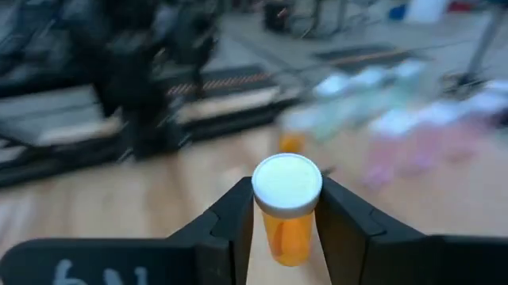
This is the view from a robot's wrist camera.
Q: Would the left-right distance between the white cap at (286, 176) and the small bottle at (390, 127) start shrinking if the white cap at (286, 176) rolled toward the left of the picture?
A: No.
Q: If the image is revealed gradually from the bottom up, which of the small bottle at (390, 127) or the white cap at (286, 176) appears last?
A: The small bottle.
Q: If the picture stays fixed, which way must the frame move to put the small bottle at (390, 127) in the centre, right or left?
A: Right.
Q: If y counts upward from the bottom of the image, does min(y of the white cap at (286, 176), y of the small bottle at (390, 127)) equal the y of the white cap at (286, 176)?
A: Yes.
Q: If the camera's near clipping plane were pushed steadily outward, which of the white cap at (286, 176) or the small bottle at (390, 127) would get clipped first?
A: The white cap.
